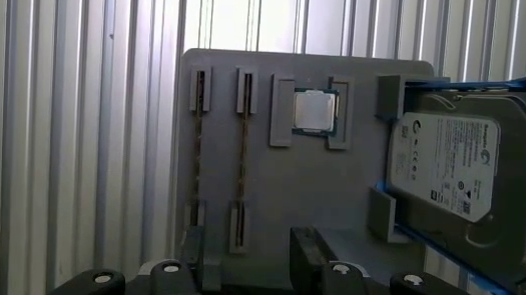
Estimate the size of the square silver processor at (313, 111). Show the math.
Physical size ≈ 3.3 cm
Endpoints: (313, 132), (315, 90)
Size in pixels = √((315 − 313)² + (132 − 90)²) = 42 px
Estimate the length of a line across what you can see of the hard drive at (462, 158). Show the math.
Physical size ≈ 10.0 cm
Endpoints: (462, 91), (462, 262)
Size in pixels = 262 − 91 = 171 px
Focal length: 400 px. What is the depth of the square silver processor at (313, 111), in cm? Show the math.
Distance from the camera = focal length × physical size / size in pixels = 400 × 3.3 / 42 = 31.4 cm
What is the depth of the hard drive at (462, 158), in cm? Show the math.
Distance from the camera = focal length × physical size / size in pixels = 400 × 10.0 / 171 = 23.4 cm
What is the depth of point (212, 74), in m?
0.317
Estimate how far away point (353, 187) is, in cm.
32.6
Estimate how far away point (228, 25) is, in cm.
32.3
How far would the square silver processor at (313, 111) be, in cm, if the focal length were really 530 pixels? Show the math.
Distance from the camera = focal length × physical size / size in pixels = 530 × 3.3 / 42 = 41.6 cm
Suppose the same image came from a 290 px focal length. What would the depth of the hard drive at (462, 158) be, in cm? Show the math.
Distance from the camera = focal length × physical size / size in pixels = 290 × 10.0 / 171 = 17.0 cm
